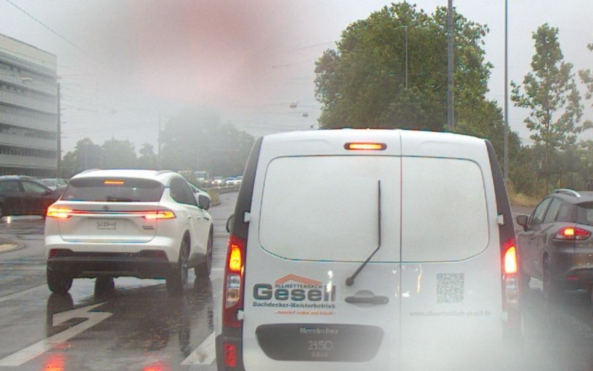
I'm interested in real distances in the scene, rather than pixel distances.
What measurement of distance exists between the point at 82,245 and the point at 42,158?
119 centimetres

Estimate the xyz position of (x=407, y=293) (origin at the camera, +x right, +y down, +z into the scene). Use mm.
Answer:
(591, 549, 5702)

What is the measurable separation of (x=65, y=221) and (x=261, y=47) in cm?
919

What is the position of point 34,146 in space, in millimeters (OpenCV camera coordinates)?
(-3395, -481, 14363)

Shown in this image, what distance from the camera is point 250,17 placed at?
5670 millimetres

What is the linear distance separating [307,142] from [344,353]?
110 centimetres

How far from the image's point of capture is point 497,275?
576 centimetres

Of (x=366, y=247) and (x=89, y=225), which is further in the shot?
(x=89, y=225)

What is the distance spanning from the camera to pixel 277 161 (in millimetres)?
5881

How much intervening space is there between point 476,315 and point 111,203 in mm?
9335

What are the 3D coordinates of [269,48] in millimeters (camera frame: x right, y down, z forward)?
(-144, -704, 5824)

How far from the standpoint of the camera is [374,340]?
5.72 meters

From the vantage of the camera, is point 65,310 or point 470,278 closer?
point 470,278

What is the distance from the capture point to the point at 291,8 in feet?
19.2

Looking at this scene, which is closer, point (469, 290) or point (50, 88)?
point (469, 290)

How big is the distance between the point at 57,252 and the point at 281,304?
9227 millimetres

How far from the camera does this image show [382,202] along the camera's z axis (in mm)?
5758

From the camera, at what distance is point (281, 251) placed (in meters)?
5.80

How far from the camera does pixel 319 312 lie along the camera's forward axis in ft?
18.8

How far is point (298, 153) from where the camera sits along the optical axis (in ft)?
19.2

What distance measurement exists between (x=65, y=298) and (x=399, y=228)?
9548mm
